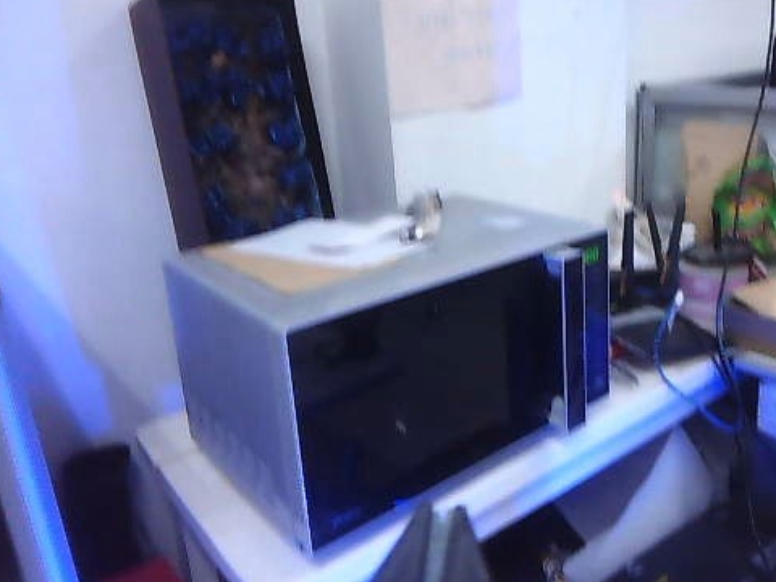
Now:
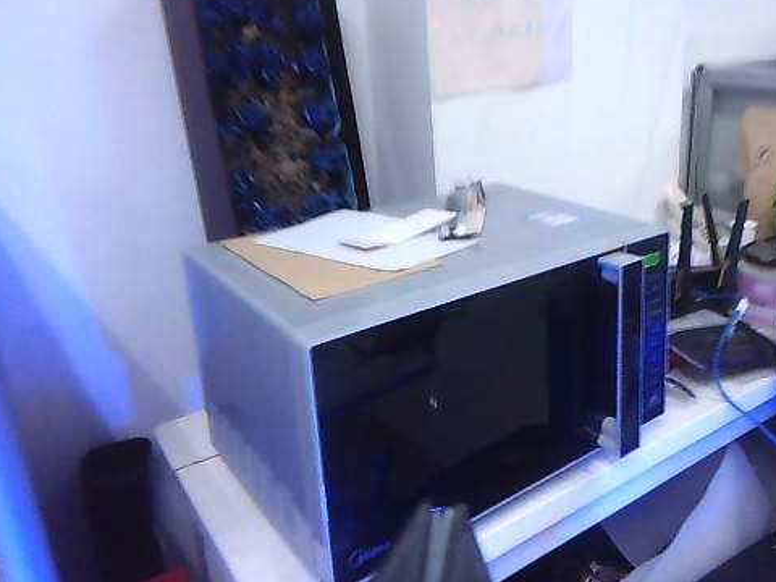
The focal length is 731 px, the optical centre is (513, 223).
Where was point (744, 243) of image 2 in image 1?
[684, 245]
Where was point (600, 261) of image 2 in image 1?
[545, 257]
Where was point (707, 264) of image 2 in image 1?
[653, 266]
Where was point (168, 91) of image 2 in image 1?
[142, 115]
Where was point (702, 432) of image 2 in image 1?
[646, 413]
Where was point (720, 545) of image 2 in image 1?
[667, 520]
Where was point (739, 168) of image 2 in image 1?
[681, 178]
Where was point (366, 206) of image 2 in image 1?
[331, 215]
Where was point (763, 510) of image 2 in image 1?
[707, 487]
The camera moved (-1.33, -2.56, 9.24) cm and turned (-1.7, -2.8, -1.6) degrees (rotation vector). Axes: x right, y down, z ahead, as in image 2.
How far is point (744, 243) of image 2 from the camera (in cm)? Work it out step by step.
In image 1: (684, 245)
Lens distortion: small
Without the rotation = (684, 245) rotated by (1.7, 2.8, 1.6) degrees = (722, 229)
Parallax in x = 722 - 744 = -22 px
Pixels from centre = 722 - 513 = 209 px
Depth = (focal length * move right - pixels from centre * move ahead) / parallax = (731 * (-1.33) - 209 * 9.24) / (-22) = (-972.23 - 1931.16) / (-22) = -2903.39 / (-22) = 132.0 cm
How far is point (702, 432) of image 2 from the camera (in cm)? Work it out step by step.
In image 1: (646, 413)
Lens distortion: small
Without the rotation = (646, 413) rotated by (1.7, 2.8, 1.6) degrees = (677, 396)
Parallax in y = 396 - 432 = -36 px
Pixels from centre = 396 - 223 = 173 px
Depth = (focal length * move down - pixels from centre * move ahead) / parallax = (731 * (-2.56) - 173 * 9.24) / (-36) = (-1871.36 - 1598.52) / (-36) = -3469.88 / (-36) = 96.4 cm
